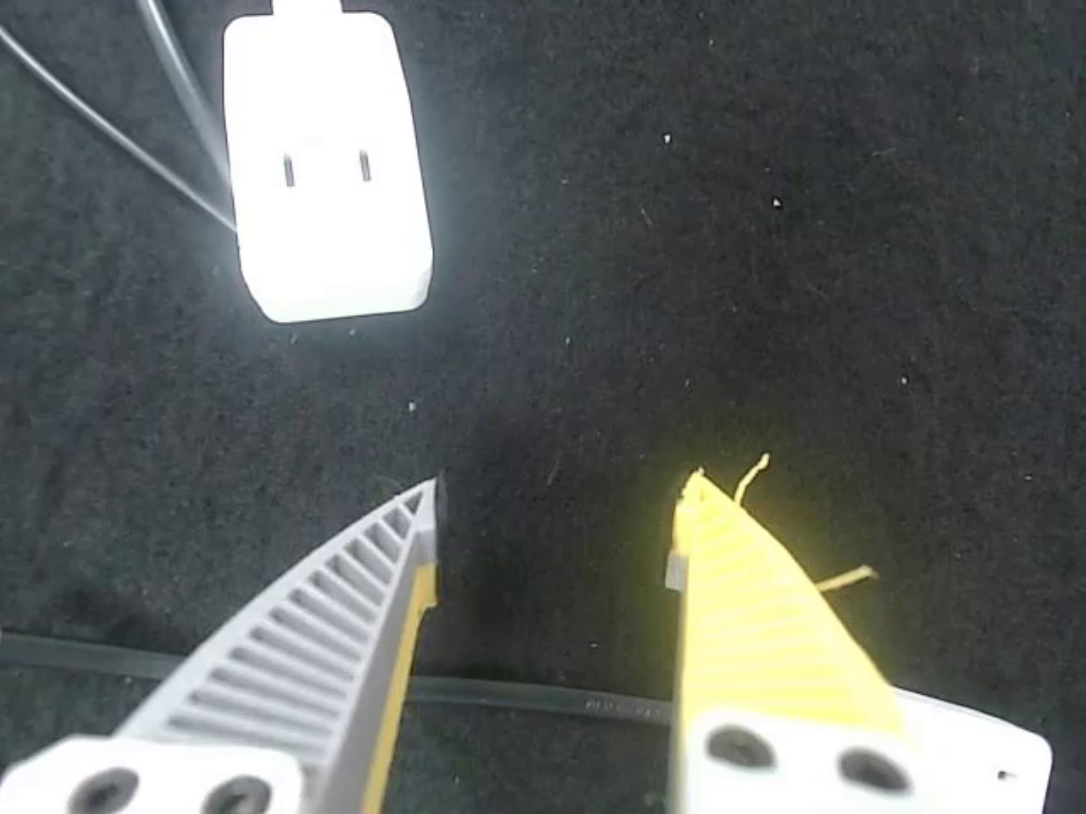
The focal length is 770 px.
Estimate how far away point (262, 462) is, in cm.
14.0
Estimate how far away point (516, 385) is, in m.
0.15
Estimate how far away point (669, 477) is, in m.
0.15
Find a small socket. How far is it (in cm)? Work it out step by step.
Pixel: (328, 170)
Edges: (230, 169), (415, 146)
Size in the image = sqrt((415 - 230)^2 + (169 - 146)^2) = 186 px
True size ≈ 3.0 cm
Distance from the camera = focal length * true size / size in the image = 770 * 3.0 / 186 = 12.4 cm
